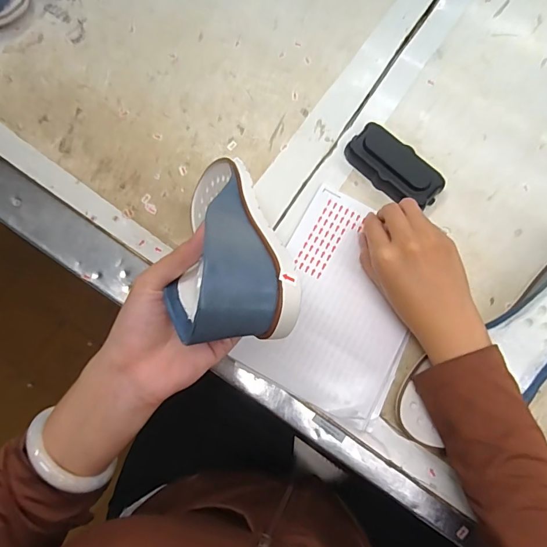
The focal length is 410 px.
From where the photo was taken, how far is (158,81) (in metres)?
0.491

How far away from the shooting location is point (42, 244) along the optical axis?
47.5cm

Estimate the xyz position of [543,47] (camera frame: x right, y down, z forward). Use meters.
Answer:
(0.320, -0.268, 0.490)

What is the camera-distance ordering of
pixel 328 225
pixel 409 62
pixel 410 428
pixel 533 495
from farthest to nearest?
pixel 409 62
pixel 328 225
pixel 410 428
pixel 533 495

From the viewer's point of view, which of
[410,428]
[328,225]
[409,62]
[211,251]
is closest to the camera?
[211,251]

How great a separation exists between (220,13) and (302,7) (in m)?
0.100

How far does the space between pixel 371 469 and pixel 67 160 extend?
18.52 inches

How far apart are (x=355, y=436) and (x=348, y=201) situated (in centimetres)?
24.1

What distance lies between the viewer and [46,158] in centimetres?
46.8

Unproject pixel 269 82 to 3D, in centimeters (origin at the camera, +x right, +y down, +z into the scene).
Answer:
(-0.5, -22.4, 48.5)

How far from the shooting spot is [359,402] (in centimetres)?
39.8

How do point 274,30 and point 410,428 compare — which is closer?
point 410,428

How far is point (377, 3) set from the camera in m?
0.504

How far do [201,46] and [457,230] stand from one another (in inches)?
14.53

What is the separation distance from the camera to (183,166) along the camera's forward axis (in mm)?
465

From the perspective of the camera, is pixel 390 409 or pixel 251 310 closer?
pixel 251 310

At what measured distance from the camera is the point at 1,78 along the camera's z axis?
0.494 meters

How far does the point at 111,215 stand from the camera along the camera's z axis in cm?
45.7

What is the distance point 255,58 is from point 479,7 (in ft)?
0.920

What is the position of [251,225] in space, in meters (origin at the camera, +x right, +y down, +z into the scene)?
(-0.014, -0.031, 0.268)

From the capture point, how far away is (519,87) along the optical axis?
1.567 feet

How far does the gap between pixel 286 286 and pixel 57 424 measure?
0.205 m

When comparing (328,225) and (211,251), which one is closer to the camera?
(211,251)
